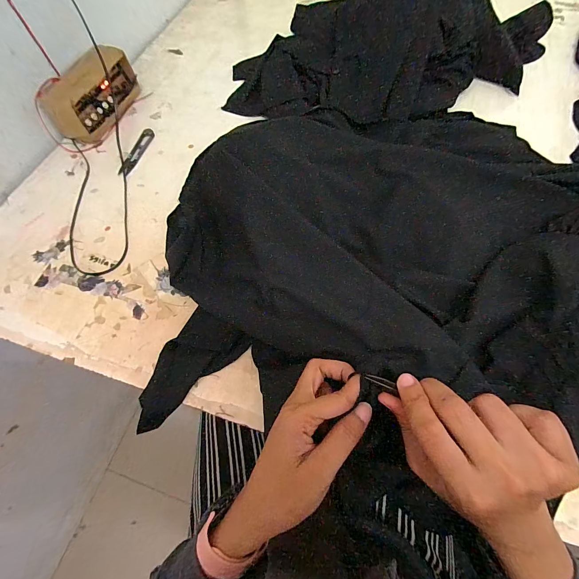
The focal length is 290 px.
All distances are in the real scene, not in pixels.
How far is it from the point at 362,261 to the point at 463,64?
49.1cm

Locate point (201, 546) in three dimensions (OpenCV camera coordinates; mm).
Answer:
(-68, 200, 227)

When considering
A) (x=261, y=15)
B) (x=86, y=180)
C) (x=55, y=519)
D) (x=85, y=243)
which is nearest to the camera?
(x=85, y=243)

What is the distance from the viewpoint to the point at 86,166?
20.99 inches

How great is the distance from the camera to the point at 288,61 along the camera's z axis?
58.3 cm

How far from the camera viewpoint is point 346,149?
46.0 cm

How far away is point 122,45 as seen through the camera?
633 millimetres

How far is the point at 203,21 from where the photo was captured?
72.9 cm

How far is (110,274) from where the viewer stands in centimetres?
44.2

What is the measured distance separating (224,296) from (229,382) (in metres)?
0.110

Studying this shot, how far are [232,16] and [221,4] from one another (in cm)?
6.8

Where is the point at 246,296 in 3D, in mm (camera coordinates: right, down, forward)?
(-57, 9, 384)

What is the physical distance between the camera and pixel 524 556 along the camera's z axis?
0.671 feet

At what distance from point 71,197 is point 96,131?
0.550 feet

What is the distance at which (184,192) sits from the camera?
480 millimetres

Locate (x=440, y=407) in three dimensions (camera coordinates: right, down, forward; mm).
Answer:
(96, 76, 187)

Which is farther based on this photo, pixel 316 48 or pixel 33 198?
pixel 316 48

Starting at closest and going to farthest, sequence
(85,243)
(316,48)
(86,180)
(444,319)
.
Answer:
(444,319) < (85,243) < (86,180) < (316,48)

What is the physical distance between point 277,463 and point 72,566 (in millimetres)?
1200

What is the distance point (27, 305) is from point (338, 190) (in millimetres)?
476

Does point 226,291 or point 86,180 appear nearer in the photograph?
point 226,291

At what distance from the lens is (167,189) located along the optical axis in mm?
514

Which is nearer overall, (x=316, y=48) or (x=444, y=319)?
(x=444, y=319)
